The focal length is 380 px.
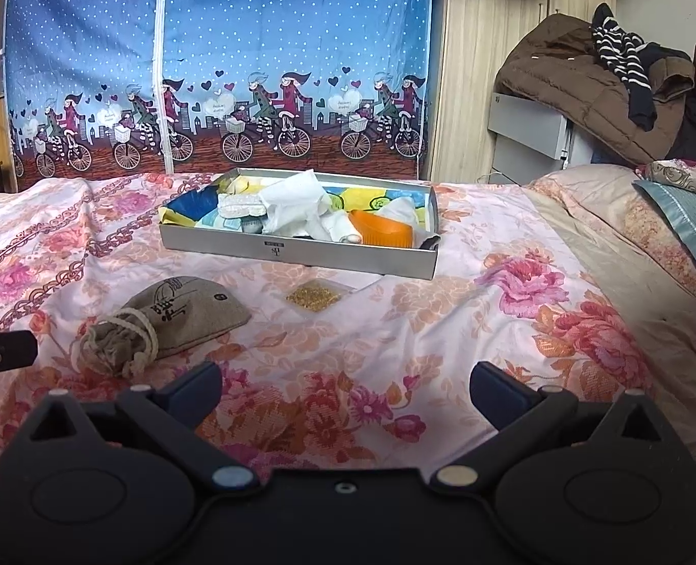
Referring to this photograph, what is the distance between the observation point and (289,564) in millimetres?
39

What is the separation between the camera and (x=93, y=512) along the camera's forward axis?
0.044 metres

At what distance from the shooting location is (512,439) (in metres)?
0.066

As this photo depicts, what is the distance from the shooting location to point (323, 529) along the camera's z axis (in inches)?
1.70
